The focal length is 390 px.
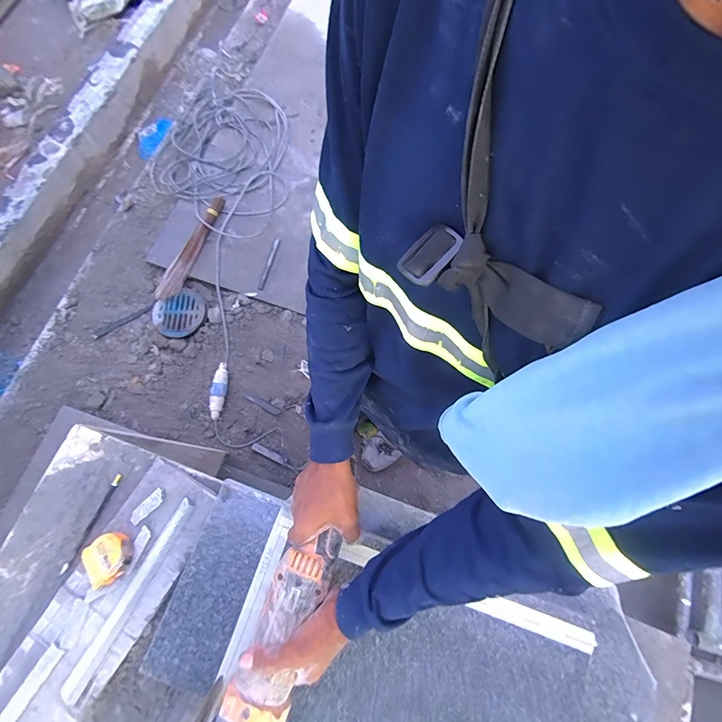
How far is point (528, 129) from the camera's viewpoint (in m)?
0.170

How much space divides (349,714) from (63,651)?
0.382 meters

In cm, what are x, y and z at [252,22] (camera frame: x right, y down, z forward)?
(-51.6, -161.1, 186.3)

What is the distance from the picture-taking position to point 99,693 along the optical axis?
50.9 cm

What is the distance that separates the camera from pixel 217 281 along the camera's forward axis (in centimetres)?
149.7

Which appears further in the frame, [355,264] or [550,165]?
[355,264]

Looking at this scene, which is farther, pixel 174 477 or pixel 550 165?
pixel 174 477

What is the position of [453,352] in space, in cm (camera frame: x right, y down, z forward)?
(7.5, -0.7, 31.9)

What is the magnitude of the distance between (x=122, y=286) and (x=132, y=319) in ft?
0.432

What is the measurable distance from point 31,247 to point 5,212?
0.472ft

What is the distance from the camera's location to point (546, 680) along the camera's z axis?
497 mm

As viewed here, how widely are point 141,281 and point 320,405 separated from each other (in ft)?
4.450

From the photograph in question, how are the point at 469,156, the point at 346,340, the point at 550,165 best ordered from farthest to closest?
the point at 346,340, the point at 469,156, the point at 550,165

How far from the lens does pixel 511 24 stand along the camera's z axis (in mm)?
163

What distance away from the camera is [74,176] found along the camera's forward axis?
1687mm

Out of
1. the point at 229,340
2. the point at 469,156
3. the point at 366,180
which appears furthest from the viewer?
the point at 229,340

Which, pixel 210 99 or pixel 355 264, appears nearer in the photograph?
pixel 355 264

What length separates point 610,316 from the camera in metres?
0.185

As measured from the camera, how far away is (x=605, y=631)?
1.739 feet

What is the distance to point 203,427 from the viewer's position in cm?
135.9

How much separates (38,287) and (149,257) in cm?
57.3

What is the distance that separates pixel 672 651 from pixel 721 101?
2.327 feet

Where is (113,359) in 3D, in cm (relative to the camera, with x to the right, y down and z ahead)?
(-90.2, -0.4, 142.3)
